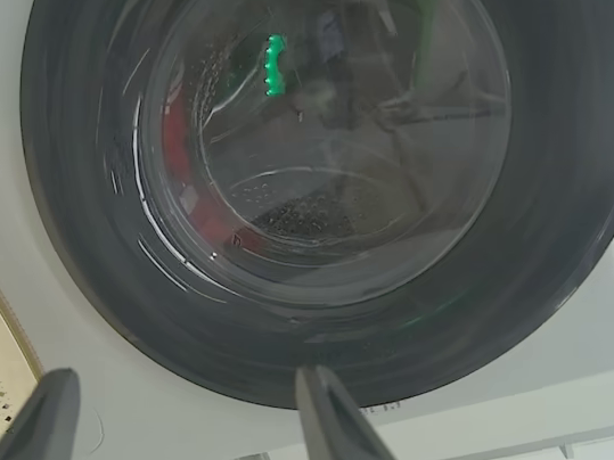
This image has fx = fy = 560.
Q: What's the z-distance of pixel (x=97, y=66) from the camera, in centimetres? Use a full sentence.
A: The estimated depth of pixel (x=97, y=66) from the camera is 43.8 cm.
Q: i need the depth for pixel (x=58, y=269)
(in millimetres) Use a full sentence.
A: Pixel (x=58, y=269) is at a depth of 488 mm.
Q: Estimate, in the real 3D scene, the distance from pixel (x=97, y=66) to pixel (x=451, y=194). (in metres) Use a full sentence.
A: Pixel (x=97, y=66) and pixel (x=451, y=194) sit about 0.301 m from each other.
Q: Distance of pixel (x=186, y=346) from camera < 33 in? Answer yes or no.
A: Yes
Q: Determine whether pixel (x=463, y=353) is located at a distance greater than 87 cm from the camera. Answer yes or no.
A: No
